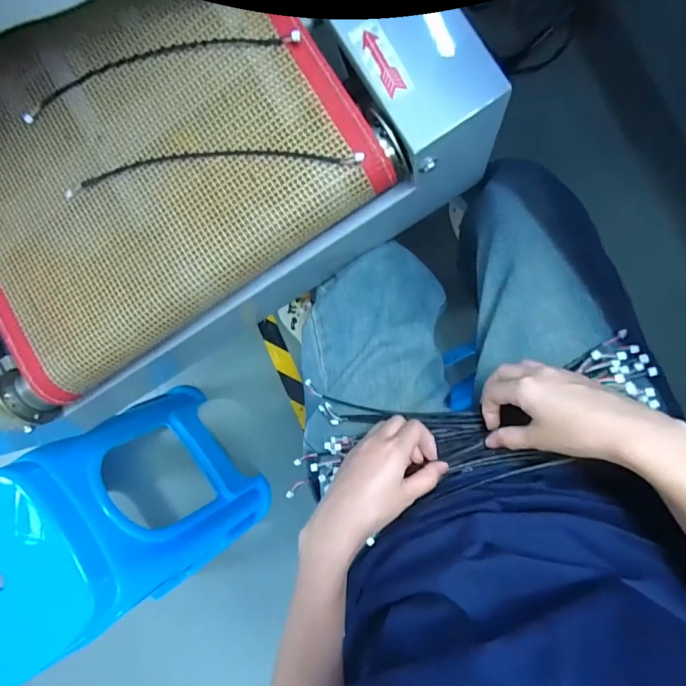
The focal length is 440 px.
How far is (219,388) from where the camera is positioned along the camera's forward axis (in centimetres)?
106.1

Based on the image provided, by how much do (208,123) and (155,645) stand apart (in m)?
2.253

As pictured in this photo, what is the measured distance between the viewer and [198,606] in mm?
2058

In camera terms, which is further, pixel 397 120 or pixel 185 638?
pixel 185 638

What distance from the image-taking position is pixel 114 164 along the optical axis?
1.339 ft

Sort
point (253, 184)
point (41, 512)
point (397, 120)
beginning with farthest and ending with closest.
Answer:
point (41, 512) → point (253, 184) → point (397, 120)

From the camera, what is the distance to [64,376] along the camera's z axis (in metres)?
0.417

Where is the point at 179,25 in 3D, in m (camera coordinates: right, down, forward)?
(-0.151, -0.292, 0.401)

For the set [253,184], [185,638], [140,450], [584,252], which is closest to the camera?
[253,184]

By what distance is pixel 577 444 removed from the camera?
0.307m

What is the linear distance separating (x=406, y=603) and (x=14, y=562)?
24.14 inches

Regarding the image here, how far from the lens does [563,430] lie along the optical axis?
31.3 centimetres

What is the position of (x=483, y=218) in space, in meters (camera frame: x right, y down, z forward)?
(0.155, -0.138, 0.481)

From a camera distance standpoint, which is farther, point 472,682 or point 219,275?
point 219,275

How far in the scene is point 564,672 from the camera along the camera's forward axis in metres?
0.227

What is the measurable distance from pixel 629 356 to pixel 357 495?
26.0 centimetres

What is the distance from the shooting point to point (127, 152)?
40.5 centimetres

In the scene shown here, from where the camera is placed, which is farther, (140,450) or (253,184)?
(140,450)

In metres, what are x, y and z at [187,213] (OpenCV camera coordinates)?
(-0.140, -0.116, 0.392)

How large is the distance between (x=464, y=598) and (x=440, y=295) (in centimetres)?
35.2

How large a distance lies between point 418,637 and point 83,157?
0.494 m

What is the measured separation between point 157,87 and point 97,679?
2199 millimetres

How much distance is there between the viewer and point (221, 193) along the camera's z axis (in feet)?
1.266
